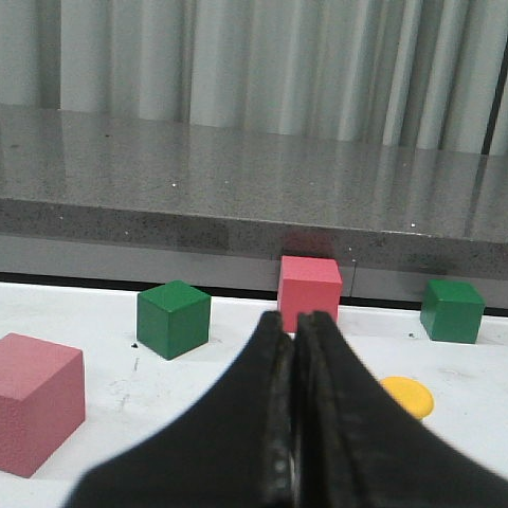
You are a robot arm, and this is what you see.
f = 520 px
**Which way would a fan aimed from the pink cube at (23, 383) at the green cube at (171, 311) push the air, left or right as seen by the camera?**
right

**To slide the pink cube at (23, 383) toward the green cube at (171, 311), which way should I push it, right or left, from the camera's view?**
right

